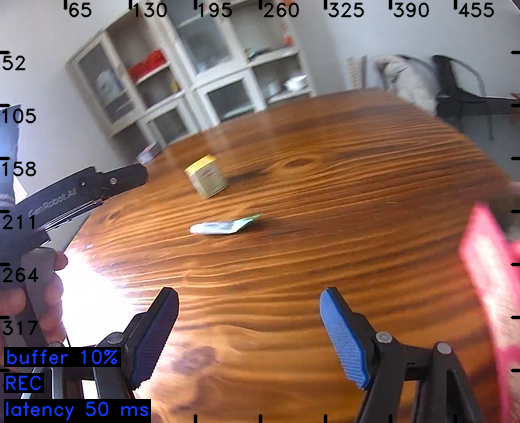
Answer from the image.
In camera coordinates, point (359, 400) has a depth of 4.3 in.
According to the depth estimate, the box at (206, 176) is 14.4 in from the camera.
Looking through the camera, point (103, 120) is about 59.5 in away.
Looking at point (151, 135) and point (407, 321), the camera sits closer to point (407, 321).
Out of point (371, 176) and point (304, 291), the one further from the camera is point (371, 176).
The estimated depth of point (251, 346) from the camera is 6.7 in.
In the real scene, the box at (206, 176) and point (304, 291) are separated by 9.7 in, point to point.
